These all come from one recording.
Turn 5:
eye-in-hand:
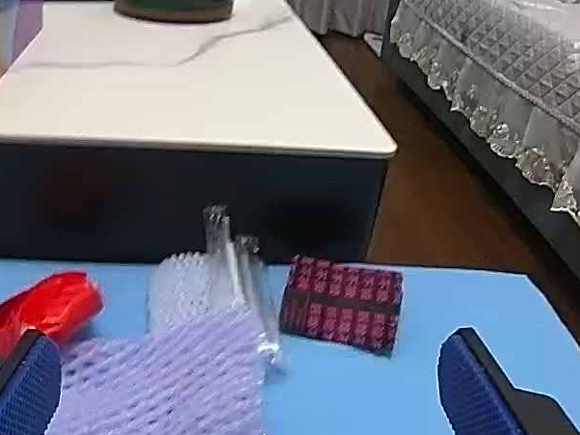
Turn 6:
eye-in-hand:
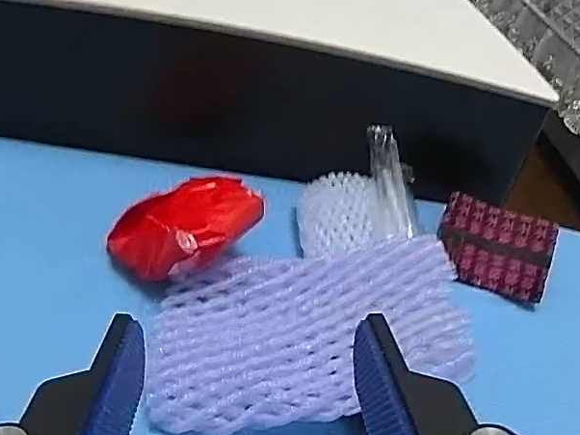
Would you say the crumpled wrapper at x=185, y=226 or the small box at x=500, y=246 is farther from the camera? The more distant is the small box.
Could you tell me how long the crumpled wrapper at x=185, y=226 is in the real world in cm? I'd say 8.2 cm.
